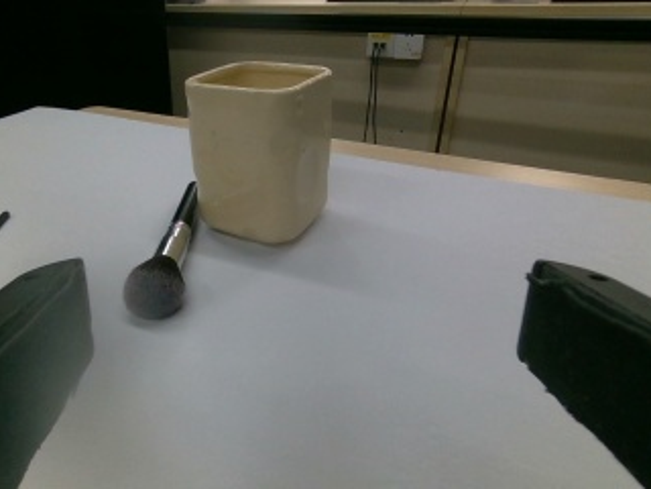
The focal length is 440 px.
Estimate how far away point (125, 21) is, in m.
1.243
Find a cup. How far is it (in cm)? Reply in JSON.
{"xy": [257, 100], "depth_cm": 25.8}
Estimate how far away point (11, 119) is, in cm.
62.1
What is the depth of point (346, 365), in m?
0.220
